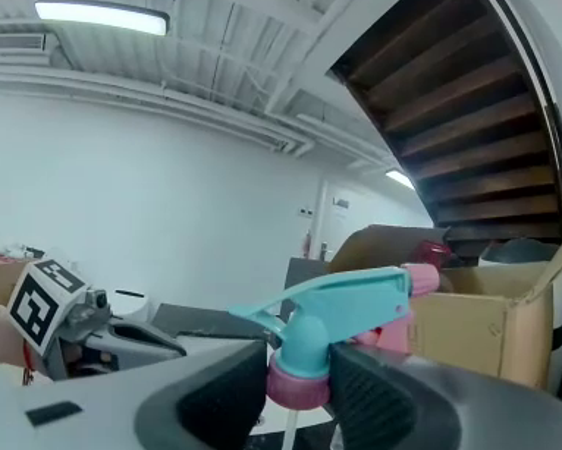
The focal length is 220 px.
### How far from the camera would you say the point at <382, 258> is in feet? Return JSON.
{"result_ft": 2.2}

### Tell me the distance between the camera and the point at <263, 109>. (Unit: feet) Return JSON.
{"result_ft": 8.1}

### in the picture how much farther away the point at <104, 232> is than the point at <477, 153>
(Unit: feet) Return JSON.
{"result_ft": 2.4}

